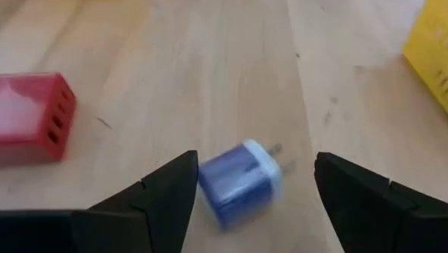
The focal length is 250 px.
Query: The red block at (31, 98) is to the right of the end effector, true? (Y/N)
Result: N
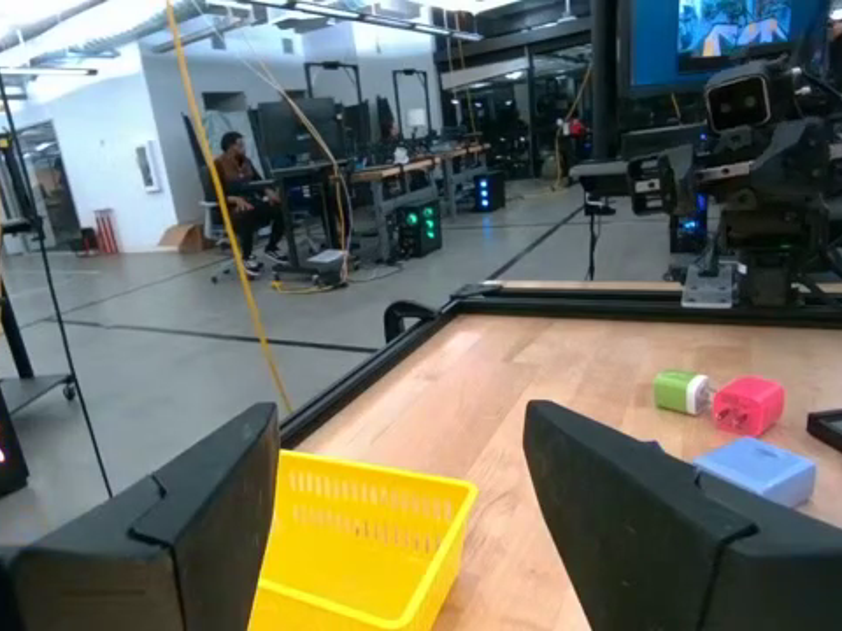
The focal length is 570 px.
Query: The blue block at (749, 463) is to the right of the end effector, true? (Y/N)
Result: Y
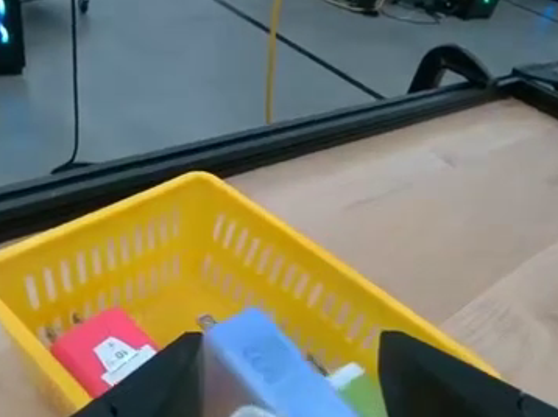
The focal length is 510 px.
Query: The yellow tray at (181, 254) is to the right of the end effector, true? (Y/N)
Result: N
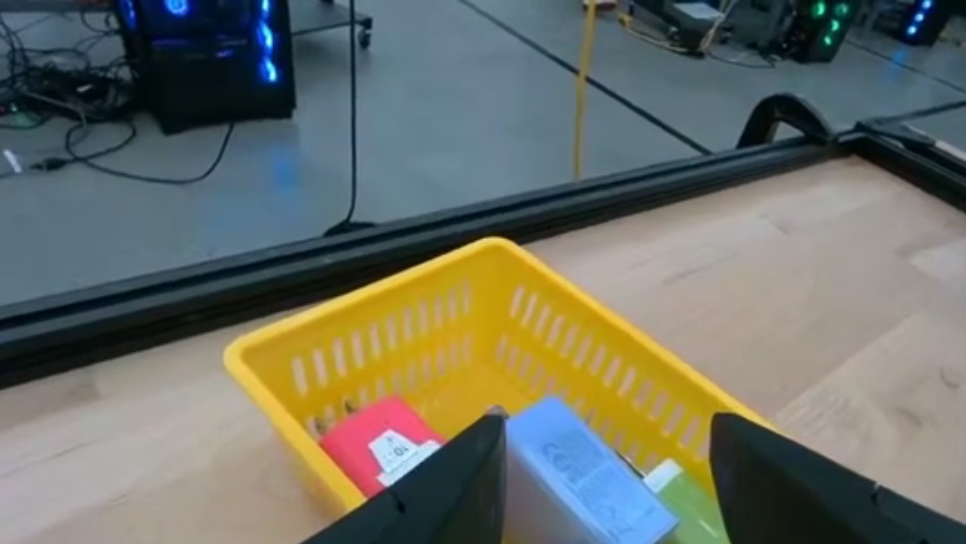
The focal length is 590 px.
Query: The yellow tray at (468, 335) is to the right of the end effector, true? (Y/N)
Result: N
